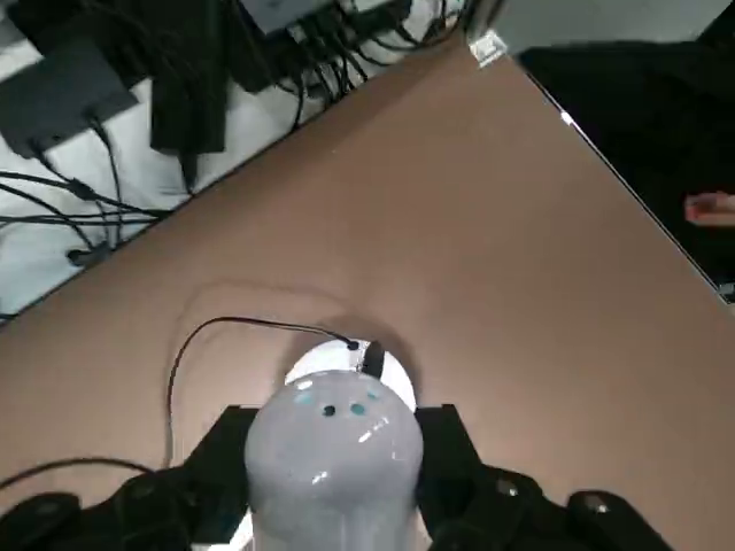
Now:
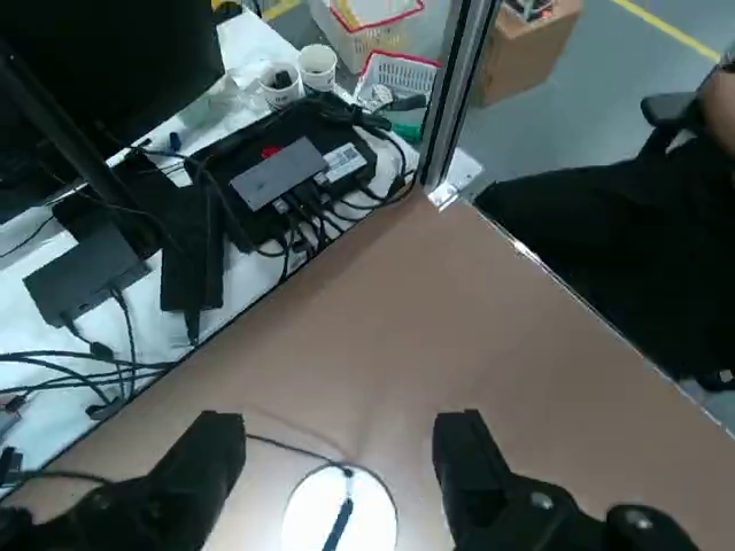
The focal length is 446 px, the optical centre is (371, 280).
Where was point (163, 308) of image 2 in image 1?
[153, 146]
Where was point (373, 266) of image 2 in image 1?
[399, 123]
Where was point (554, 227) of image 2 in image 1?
[592, 112]
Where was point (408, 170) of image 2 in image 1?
[450, 10]
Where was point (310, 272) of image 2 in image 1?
[325, 125]
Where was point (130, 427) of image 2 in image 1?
[118, 276]
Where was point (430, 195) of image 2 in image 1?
[472, 46]
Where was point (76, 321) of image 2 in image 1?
[48, 154]
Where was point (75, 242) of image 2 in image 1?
[40, 57]
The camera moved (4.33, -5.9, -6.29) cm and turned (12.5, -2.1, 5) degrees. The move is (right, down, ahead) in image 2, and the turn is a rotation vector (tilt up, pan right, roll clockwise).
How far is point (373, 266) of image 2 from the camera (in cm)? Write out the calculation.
Match in image 1: (399, 123)
Lens distortion: small
With the camera's turn undone = (399, 123) rotated by (-12.5, 2.1, -5) degrees = (405, 223)
Parallax in y = 223 - 266 = -43 px
Pixels from centre = 223 - 280 = -57 px
Depth = (focal length * move down - pixels from centre * move ahead) / parallax = (446 * (-5.9) - (-57) * (-6.29)) / (-43) = (-2631.4 - 358.53) / (-43) = -2989.93 / (-43) = 69.5 cm
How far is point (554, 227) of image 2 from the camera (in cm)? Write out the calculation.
Match in image 1: (592, 112)
Lens distortion: small
With the camera's turn undone = (592, 112) rotated by (-12.5, 2.1, -5) degrees = (588, 196)
Parallax in x = 588 - 554 = 34 px
Pixels from centre = 588 - 371 = 217 px
Depth = (focal length * move right - pixels from centre * move ahead) / parallax = (446 * 4.33 - 217 * (-6.29)) / 34 = (1931.18 - (-1364.93)) / 34 = 3296.11 / 34 = 96.9 cm
